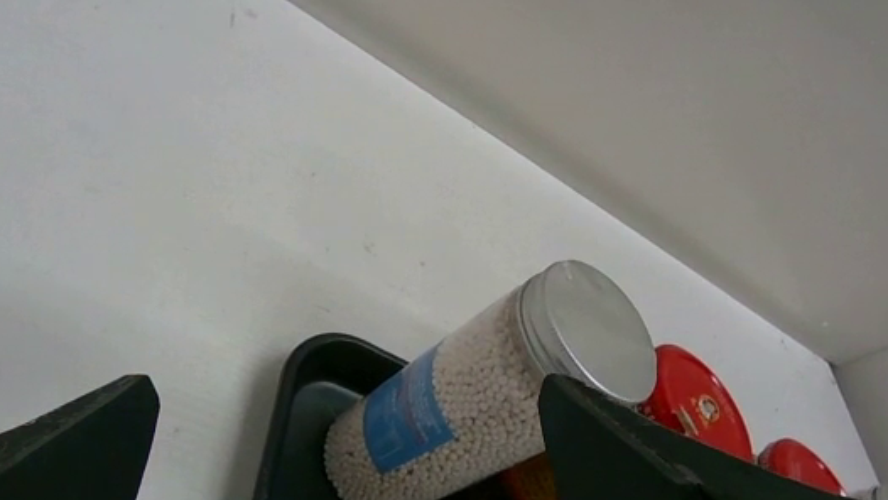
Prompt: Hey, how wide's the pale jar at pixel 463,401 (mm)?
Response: About 56 mm

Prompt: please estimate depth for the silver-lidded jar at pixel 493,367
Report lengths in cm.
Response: About 23.5 cm

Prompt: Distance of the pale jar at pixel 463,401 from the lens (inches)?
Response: About 9.8 in

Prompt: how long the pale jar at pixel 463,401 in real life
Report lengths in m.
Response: About 0.155 m

